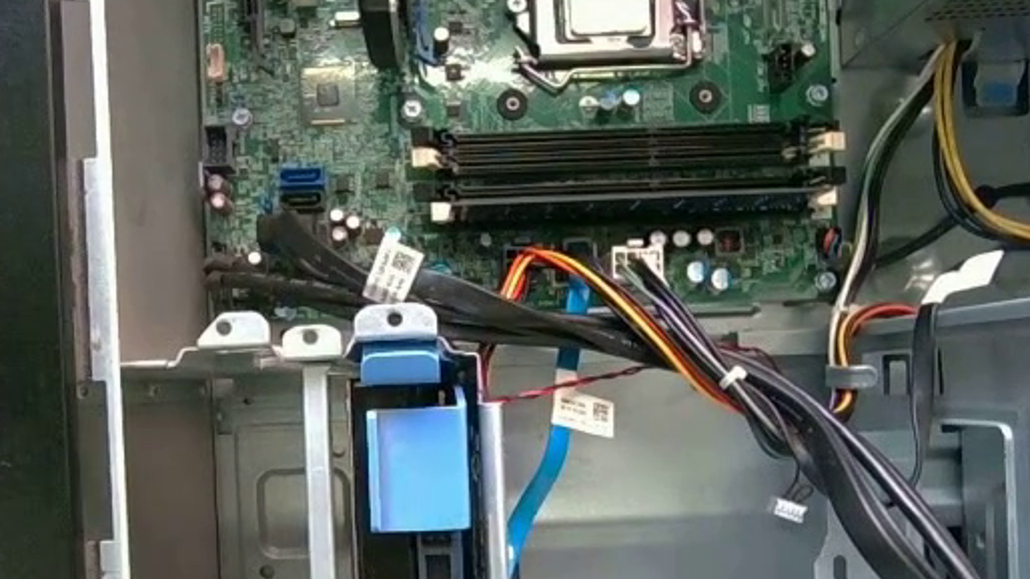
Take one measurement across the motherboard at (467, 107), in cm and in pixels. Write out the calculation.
Physical size ≈ 24.3 cm
Opposite edges: (205, 107), (832, 107)
Size in the image = 832 − 205 = 627 px
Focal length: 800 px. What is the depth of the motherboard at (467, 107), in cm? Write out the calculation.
Distance from the camera = focal length × physical size / size in the image = 800 × 24.3 / 627 = 31.0 cm
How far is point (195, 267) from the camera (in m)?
0.289
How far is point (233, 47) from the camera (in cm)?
30.6
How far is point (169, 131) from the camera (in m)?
0.264
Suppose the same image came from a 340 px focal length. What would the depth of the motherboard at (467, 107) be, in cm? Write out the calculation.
Distance from the camera = focal length × physical size / size in the image = 340 × 24.3 / 627 = 13.2 cm
